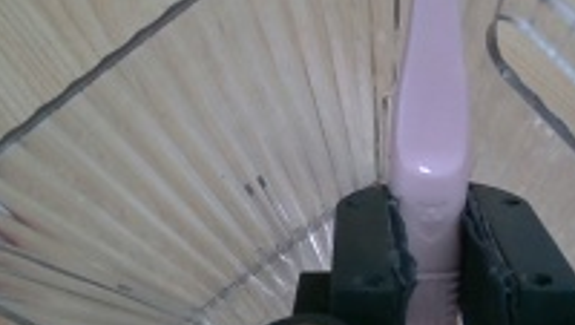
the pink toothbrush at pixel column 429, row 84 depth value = 4 inches
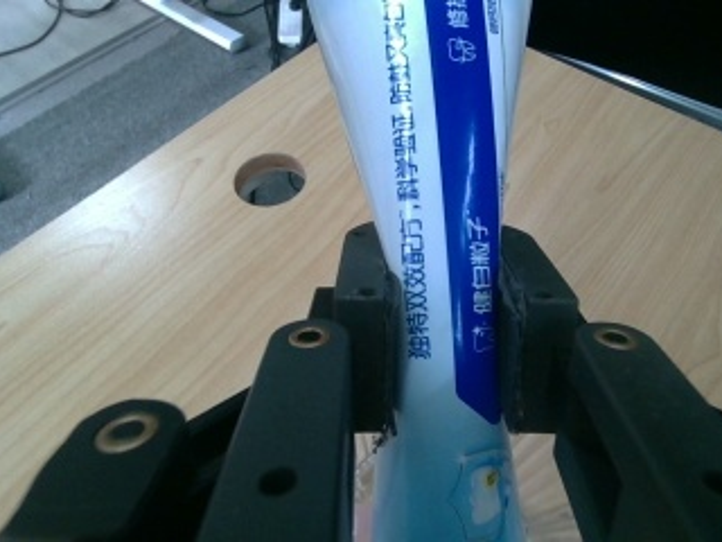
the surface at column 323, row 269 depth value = 12 inches
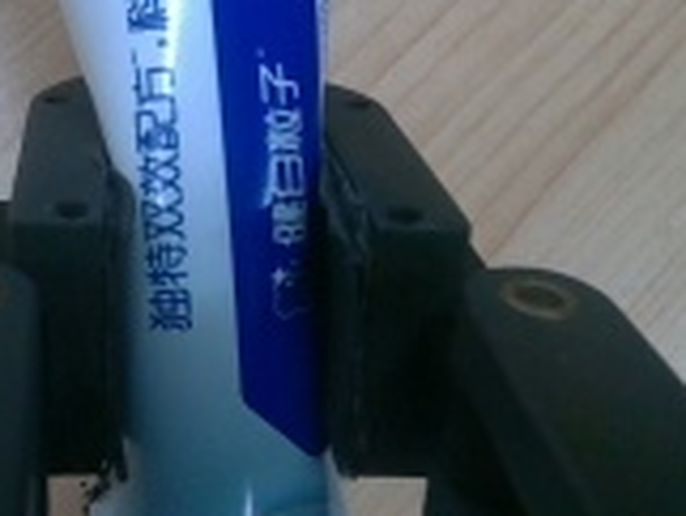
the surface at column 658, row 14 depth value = 8 inches
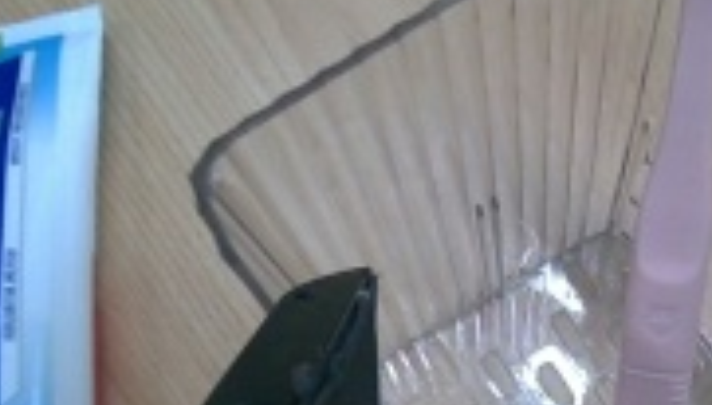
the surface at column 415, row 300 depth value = 8 inches
